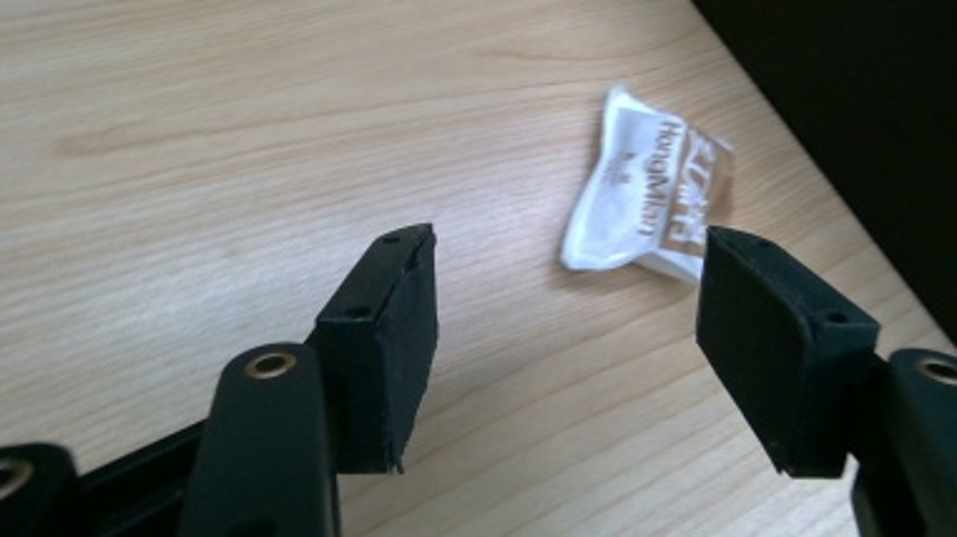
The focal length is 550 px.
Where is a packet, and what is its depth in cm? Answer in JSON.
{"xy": [656, 184], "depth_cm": 15.5}
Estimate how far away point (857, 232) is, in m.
0.177
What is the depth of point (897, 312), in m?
0.167
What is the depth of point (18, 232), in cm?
12.9
